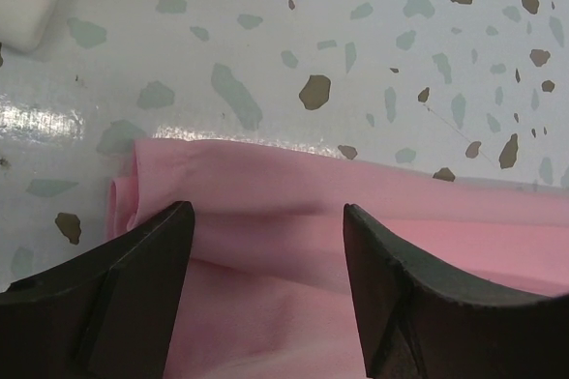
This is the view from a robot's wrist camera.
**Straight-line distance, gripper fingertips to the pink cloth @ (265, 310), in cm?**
About 5 centimeters from the pink cloth @ (265, 310).

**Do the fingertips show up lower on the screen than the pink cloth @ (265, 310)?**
No.

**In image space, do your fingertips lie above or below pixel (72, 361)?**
In the image, the fingertips are above pixel (72, 361).

